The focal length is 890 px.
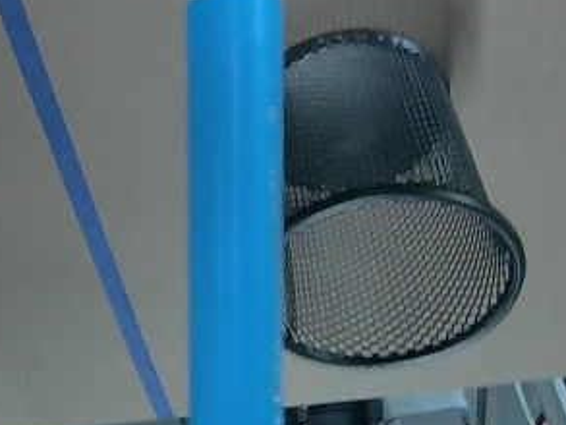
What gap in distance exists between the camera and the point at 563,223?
424 mm

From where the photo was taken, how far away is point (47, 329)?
448 mm

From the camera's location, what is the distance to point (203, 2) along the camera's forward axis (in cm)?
11.5

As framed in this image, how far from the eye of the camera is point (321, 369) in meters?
0.485

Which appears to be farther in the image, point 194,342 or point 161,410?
point 161,410

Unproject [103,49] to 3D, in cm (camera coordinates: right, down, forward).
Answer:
(-6.9, -6.3, 33.6)

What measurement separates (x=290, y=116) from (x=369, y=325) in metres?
0.084

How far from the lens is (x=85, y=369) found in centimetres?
47.3

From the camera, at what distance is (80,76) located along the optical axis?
34.4cm

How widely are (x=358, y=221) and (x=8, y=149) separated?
0.494 ft

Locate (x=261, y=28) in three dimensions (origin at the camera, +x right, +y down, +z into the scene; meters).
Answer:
(-0.003, -0.024, 0.115)

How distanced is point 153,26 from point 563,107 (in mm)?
168

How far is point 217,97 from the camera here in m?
0.115

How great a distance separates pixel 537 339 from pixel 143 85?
0.255m

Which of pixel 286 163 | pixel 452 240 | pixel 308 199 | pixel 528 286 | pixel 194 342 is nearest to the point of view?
pixel 194 342

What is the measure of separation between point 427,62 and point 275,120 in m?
0.241

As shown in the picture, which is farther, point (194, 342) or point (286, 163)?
point (286, 163)

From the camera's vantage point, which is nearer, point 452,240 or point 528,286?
point 452,240

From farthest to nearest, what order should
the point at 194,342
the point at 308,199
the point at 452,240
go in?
the point at 452,240, the point at 308,199, the point at 194,342

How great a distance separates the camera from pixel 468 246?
13.20 inches

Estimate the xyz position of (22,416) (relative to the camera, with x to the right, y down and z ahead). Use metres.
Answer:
(-0.149, 0.117, 0.499)

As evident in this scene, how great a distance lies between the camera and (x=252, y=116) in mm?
116

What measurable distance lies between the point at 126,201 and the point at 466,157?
6.13 inches
